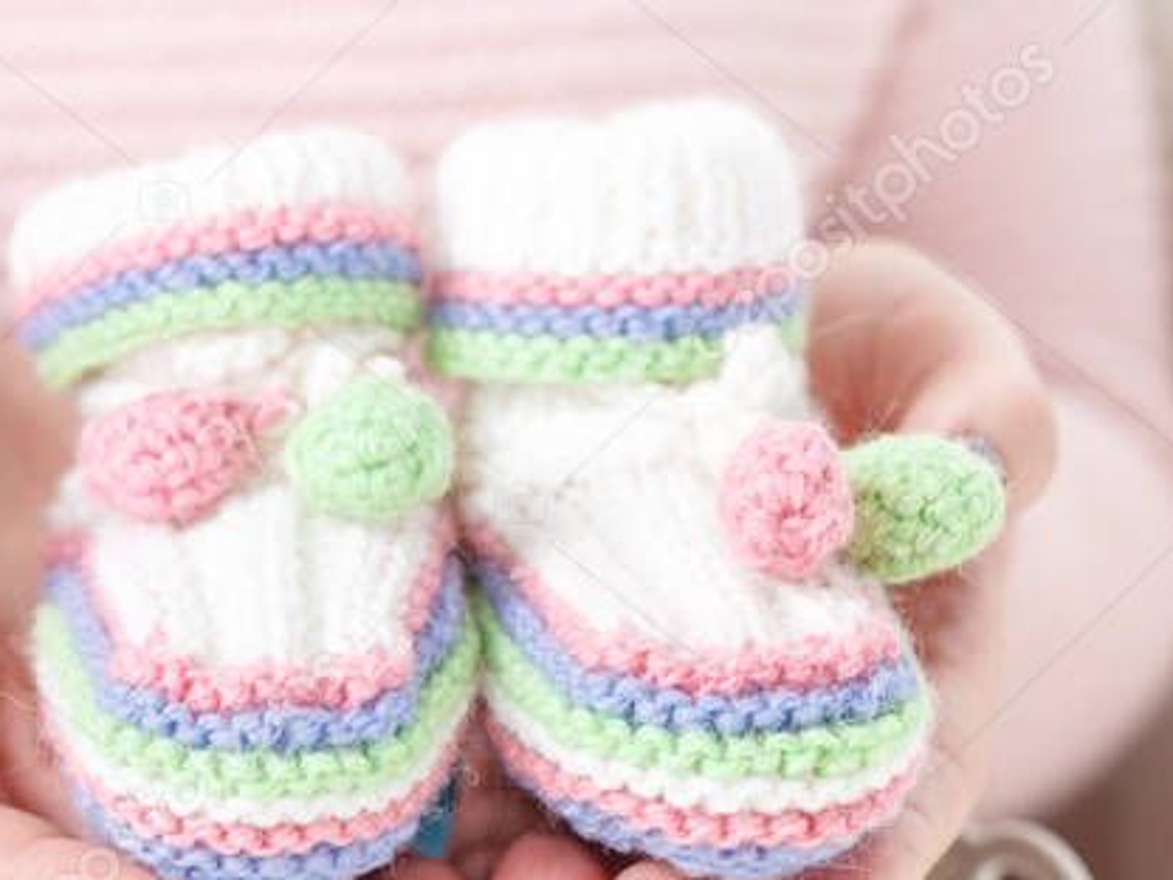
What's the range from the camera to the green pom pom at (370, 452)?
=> roughly 19.9 in
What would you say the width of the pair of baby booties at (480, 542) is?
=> roughly 4.7 in
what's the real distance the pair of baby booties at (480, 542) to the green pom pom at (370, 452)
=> roughly 1.3 in
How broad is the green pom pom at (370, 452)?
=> roughly 0.9 in
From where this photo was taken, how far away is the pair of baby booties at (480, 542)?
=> roughly 21.0 in
